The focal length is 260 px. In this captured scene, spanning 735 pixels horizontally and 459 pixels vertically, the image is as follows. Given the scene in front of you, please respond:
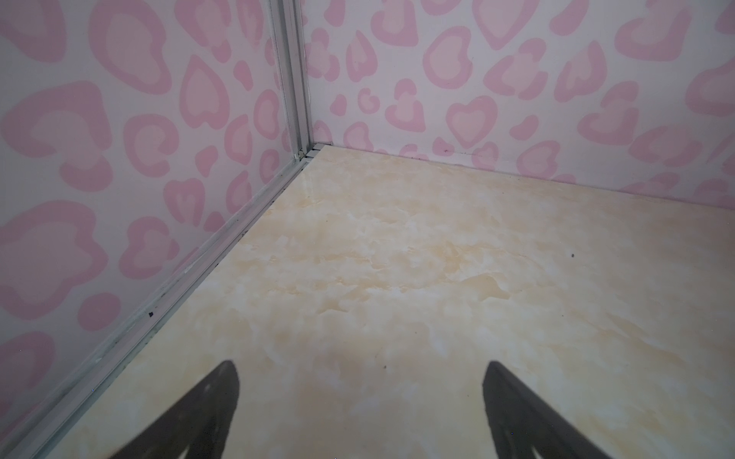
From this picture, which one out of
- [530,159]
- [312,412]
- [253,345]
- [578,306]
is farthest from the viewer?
[530,159]

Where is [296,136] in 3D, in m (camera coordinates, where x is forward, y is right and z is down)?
(0.486, -0.116, -0.165)

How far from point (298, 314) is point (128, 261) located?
191 millimetres

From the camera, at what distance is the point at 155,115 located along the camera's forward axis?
0.262 m

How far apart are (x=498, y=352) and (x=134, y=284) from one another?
0.358 metres

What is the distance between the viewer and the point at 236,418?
0.568ft

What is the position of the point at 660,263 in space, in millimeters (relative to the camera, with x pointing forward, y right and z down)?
(270, 319, 33)

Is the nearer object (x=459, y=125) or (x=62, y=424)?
(x=62, y=424)

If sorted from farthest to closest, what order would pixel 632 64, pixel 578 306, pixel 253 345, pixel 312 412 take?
pixel 632 64 → pixel 578 306 → pixel 253 345 → pixel 312 412

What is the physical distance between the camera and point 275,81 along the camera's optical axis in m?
0.422

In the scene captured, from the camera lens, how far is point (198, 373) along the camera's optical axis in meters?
0.194

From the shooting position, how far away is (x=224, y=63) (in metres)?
0.325

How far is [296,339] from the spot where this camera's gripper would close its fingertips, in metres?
0.132

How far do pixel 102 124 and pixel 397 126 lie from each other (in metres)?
0.377

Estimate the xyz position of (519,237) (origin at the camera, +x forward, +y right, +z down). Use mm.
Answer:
(297, 187, 9)

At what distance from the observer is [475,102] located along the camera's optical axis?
388 millimetres

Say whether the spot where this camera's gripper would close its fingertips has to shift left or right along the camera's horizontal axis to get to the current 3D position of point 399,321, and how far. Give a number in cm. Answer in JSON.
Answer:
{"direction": "right", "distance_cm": 3.7}

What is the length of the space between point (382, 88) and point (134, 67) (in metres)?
0.315

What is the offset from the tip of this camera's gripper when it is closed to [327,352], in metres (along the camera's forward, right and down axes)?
(0.111, -0.023, 0.040)

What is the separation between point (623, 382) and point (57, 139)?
46.2cm

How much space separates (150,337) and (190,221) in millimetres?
150

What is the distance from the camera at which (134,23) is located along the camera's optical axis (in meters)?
0.231

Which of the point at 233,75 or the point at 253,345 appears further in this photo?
the point at 233,75

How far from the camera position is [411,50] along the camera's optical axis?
37.6cm

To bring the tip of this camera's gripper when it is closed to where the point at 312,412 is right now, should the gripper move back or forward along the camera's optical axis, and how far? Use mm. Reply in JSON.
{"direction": "forward", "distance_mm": 81}

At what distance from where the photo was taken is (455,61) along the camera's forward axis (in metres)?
0.367

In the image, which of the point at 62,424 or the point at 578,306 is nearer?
the point at 62,424
